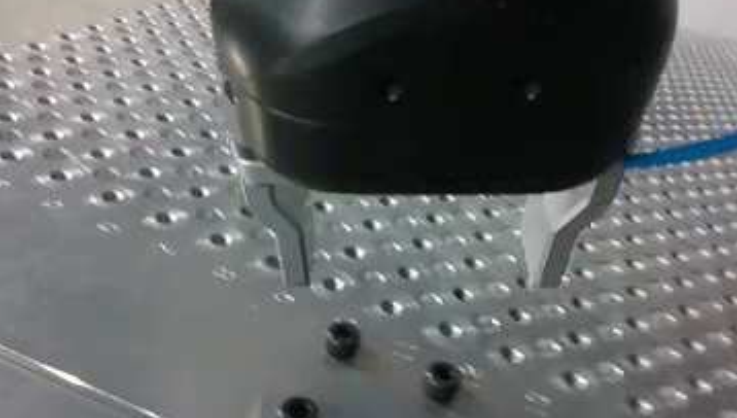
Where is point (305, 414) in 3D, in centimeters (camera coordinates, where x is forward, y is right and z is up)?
(15.1, -1.5, -5.0)

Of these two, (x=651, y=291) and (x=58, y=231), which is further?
(x=651, y=291)

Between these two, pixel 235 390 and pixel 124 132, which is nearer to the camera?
pixel 235 390

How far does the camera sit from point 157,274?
0.605 feet

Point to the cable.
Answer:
[705,145]

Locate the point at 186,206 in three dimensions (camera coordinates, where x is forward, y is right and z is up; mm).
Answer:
(215, -62, 1)

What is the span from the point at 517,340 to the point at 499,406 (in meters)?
0.03

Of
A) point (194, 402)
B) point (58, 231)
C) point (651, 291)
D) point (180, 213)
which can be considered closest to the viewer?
point (194, 402)

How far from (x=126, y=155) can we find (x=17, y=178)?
0.04 meters

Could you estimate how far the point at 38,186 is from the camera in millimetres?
207

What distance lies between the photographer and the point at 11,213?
193 millimetres

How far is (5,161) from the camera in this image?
8.40 inches

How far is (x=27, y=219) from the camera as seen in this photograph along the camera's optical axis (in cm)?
19.2

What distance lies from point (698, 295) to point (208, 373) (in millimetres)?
189

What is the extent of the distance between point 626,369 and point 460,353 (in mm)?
56

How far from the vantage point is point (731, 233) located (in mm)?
293

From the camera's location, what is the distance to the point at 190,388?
0.15 meters

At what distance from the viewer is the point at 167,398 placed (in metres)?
0.15
